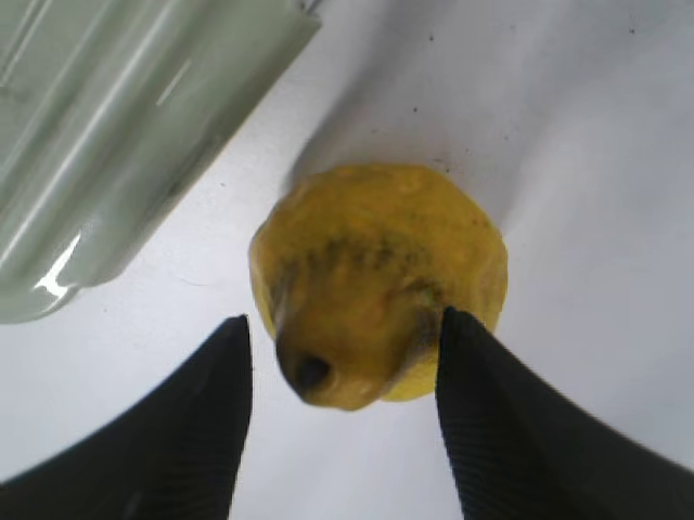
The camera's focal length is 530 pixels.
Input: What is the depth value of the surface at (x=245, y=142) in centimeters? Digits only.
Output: 18.9
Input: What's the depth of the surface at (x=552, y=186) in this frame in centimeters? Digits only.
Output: 19.2
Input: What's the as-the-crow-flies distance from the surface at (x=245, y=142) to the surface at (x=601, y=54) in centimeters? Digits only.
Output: 12.2
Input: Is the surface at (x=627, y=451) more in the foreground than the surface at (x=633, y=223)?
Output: Yes
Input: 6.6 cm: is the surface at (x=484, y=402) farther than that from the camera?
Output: Yes
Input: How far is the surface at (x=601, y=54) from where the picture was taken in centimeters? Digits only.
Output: 17.3
